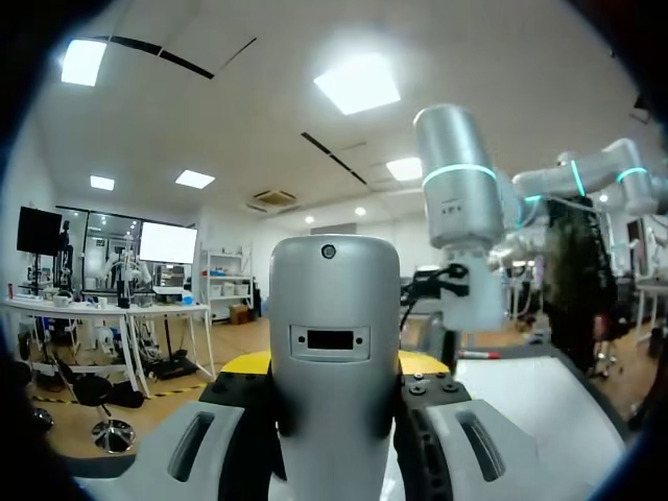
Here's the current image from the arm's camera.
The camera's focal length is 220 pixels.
Q: Compute the depth of the surface at column 220, row 223 in camera coordinates. No need to be exact. Spell it out.
A: Four hundred fifty-two centimetres
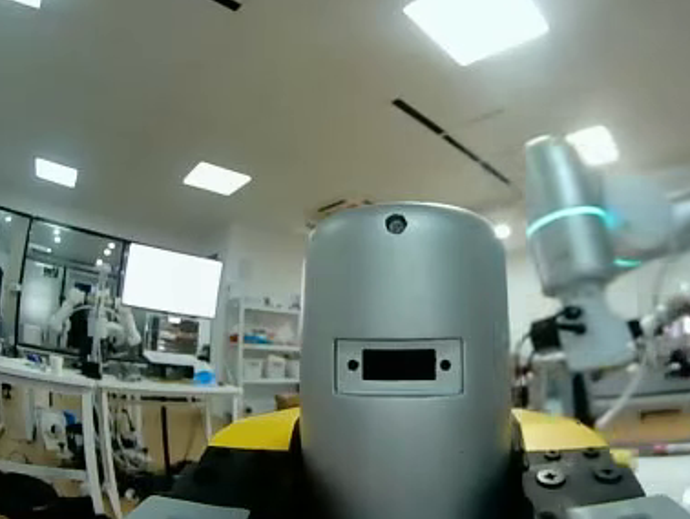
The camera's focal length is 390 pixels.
Q: Compute the depth of the surface at column 156, row 307 in camera coordinates. No need to be exact. Spell it out.
A: Two hundred seven centimetres
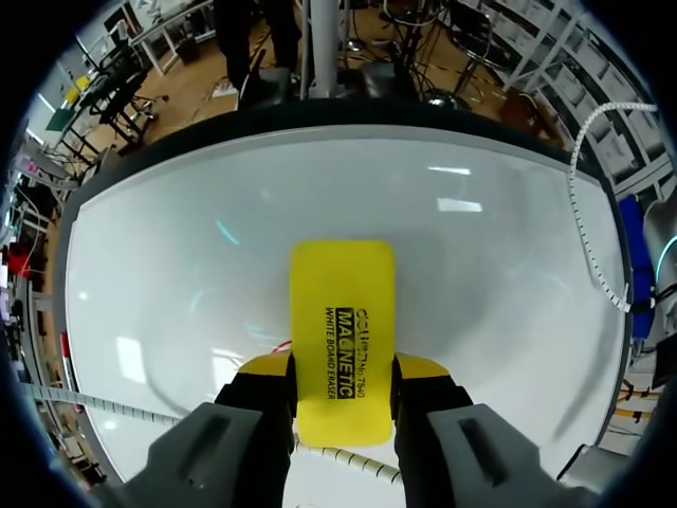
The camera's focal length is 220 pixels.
Q: Compute the depth of the surface at column 306, row 443 in camera coordinates. No need to be exact. Spell it out.
A: Eight centimetres
